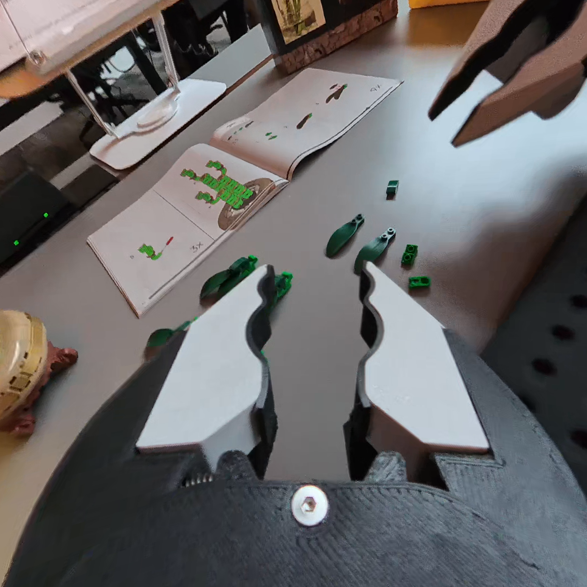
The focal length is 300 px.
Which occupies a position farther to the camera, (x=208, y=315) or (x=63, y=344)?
(x=63, y=344)

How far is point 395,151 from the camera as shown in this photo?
0.29m

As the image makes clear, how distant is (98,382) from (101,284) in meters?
0.12

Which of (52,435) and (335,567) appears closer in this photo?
(335,567)

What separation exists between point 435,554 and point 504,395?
0.04 metres

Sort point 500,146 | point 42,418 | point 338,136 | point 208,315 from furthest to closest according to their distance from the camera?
point 338,136, point 42,418, point 500,146, point 208,315

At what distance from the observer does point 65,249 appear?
0.40m

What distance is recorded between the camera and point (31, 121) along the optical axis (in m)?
3.47

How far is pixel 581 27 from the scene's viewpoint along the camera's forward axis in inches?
5.31

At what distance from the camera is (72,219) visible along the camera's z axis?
456 mm

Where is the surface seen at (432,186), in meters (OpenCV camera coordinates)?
(0.120, -0.091, 0.248)

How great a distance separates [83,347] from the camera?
0.967ft

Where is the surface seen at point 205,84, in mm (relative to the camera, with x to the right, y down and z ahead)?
(-147, -366, 547)

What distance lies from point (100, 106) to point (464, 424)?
3451mm

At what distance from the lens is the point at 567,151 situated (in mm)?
218

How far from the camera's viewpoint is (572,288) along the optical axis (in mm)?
149

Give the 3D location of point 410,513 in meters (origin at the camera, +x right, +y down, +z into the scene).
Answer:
(0.019, 0.035, 0.048)

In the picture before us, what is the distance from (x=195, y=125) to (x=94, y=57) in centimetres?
136.0

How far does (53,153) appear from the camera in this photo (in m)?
2.96

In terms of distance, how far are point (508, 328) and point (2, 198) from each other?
56.2cm

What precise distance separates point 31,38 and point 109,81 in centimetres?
352.7

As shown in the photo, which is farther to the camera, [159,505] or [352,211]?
[352,211]

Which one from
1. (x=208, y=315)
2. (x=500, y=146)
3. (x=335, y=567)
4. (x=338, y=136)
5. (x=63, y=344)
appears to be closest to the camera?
(x=335, y=567)
